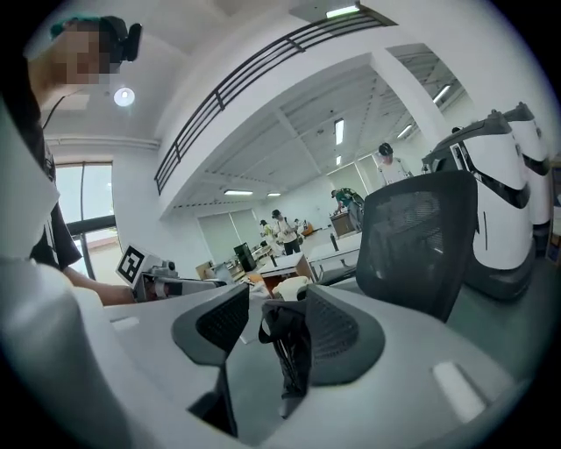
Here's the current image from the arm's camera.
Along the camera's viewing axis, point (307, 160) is 4.135 meters out.
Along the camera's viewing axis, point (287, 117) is 1.991 meters out.
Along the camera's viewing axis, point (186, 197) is 3.315 meters out.
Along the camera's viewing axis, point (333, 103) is 1.866 meters out.
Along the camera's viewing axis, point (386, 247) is 0.385 meters out.
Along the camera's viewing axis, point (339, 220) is 3.791 meters out.
